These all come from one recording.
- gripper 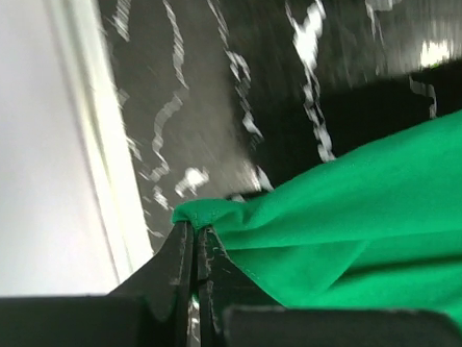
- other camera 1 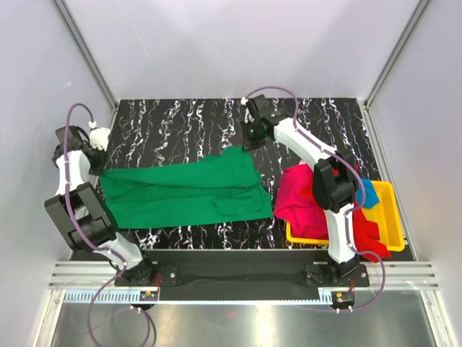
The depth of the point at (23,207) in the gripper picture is 21cm.
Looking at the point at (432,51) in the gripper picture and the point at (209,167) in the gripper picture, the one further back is the point at (209,167) in the gripper picture.
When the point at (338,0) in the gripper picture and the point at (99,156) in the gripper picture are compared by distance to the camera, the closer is the point at (338,0) in the gripper picture.
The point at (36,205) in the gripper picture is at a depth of 22cm.
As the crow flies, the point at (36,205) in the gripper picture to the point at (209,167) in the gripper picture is 10cm.
